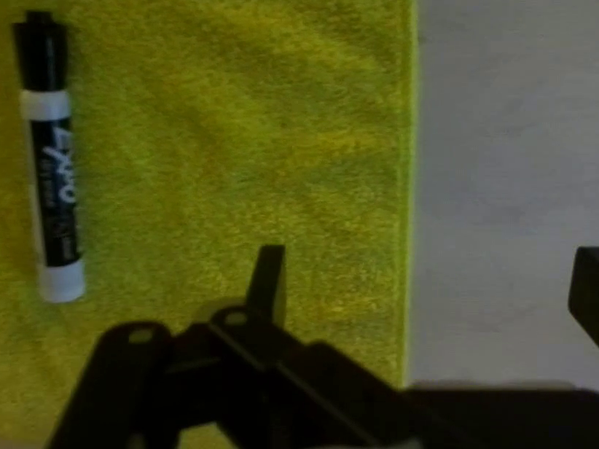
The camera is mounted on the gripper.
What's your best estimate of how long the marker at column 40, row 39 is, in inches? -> About 5.1 in, I think.
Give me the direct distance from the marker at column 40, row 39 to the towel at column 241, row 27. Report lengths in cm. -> Best guess: 7.7 cm.
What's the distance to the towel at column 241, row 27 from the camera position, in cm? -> It's roughly 20.2 cm from the lens.
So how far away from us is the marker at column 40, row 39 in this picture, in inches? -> About 8.0 in from the camera.
